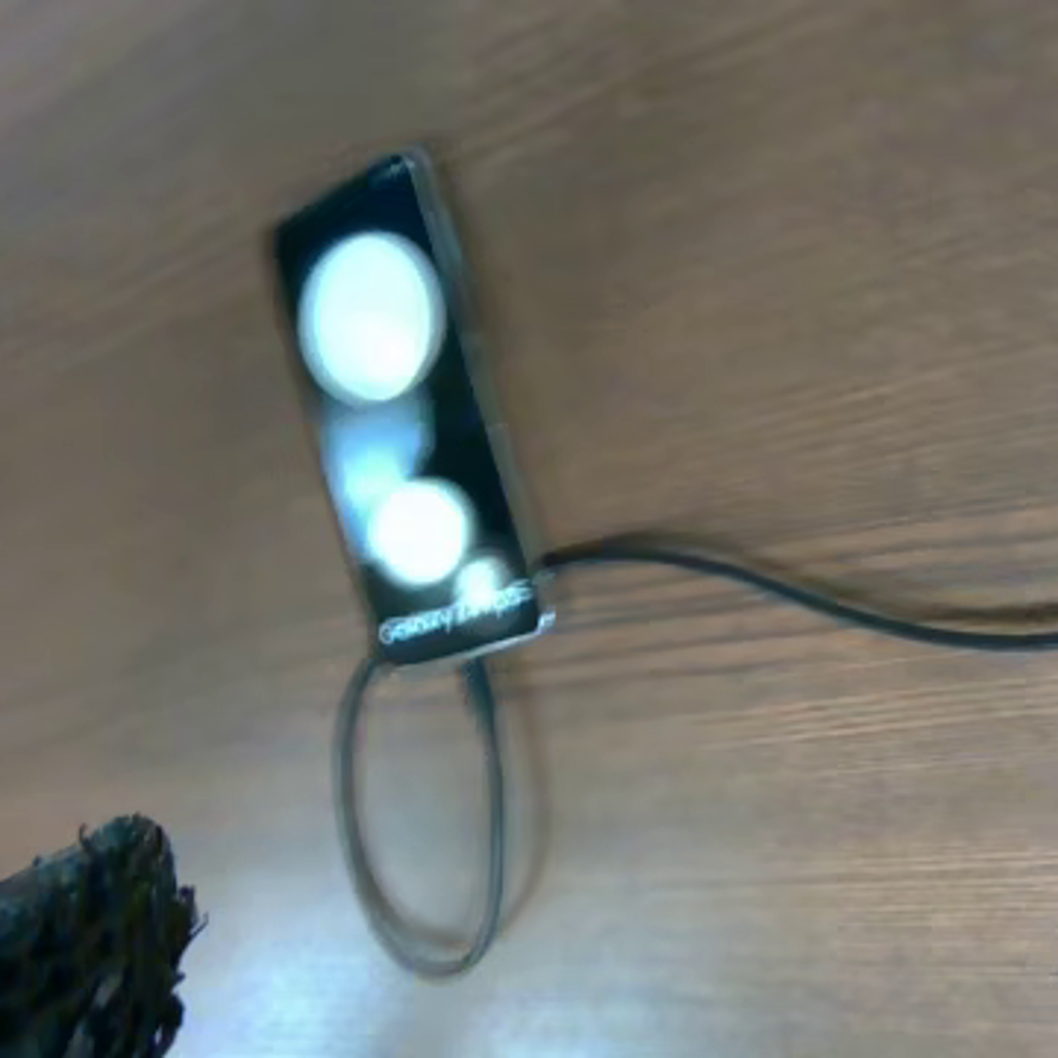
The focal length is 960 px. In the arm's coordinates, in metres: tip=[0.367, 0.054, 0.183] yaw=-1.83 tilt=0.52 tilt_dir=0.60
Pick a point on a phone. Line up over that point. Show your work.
Phone: at (371, 268)
Going straight down, the gripper lands at: (917, 592)
Offset right in the picture ≈ -0.179 m
Offset up in the picture ≈ 0.099 m
Picture right, in the arm's axes = (cos(yaw), sin(yaw)) = (cos(-1.83), sin(-1.83)) = (-0.256, -0.967)
Picture up, in the arm's axes = (-sin(yaw), cos(yaw)) = (0.967, -0.256)
Move = offset right × picture right + offset up × picture up = -0.179 × (-0.256, -0.967) + 0.099 × (0.967, -0.256) = (0.142, 0.148) m
New position = tip + move = (0.367, 0.054) + (0.142, 0.148) = (0.509, 0.202) m
Length of the move = √(0.142² + 0.148²) = 0.205 m
Lined up already (within 0.02 m)? 0.205 ≥ 0.02, so no
